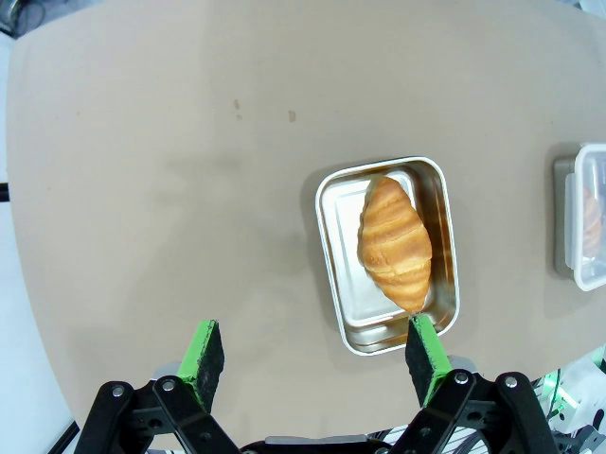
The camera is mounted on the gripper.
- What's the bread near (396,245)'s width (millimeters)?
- Around 71 millimeters
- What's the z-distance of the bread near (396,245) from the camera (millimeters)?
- Around 320 millimeters
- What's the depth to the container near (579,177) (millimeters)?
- Around 310 millimeters
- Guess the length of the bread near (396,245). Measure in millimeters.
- Around 117 millimeters
